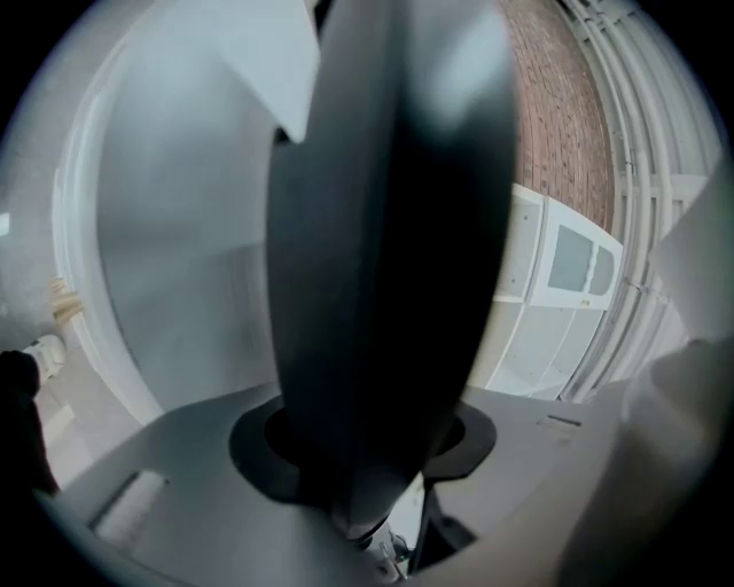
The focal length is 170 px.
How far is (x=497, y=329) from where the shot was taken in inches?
19.36

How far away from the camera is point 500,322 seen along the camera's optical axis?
480 mm

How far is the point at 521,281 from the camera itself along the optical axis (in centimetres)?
39.0

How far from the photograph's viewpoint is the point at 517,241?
0.402 m

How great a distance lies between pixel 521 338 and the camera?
2.173 ft

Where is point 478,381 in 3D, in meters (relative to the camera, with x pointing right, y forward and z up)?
(0.415, 0.537, -0.345)

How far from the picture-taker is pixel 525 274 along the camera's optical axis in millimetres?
375

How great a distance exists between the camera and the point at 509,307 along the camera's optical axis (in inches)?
17.56

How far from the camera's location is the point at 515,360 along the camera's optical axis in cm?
67.3

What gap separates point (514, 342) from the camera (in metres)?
0.702
